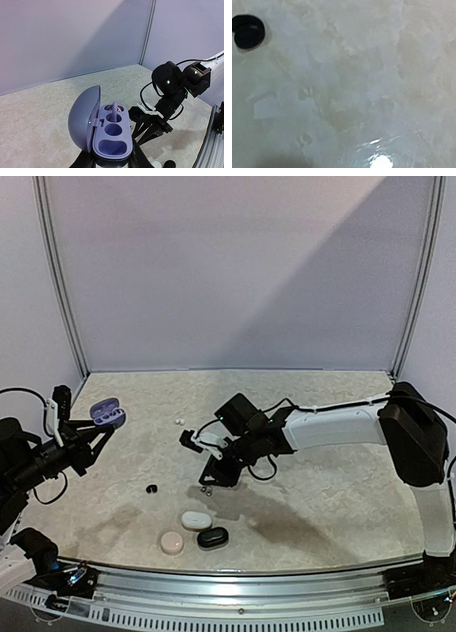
**Question:** Can you tell how far the table at (359, 35) is from the camera? Tell me briefly.
**Answer:** I'd estimate 17.2 centimeters.

**Question:** In this picture, how far from the camera is the point at (288, 41)? Tell me briefly.
**Answer:** Roughly 16.9 centimeters.

**Question:** From where the camera stands, is the point at (436, 146) or the point at (298, 33) closer? Tell me briefly.
**Answer:** Going with the point at (436, 146).

**Question:** I'd like the distance from the camera to the point at (286, 37). Tell me briefly.
**Answer:** Roughly 17.0 centimeters from the viewpoint.

**Question:** Estimate depth: the point at (320, 30). Tell me briefly.
**Answer:** Close to 17.2 centimeters.

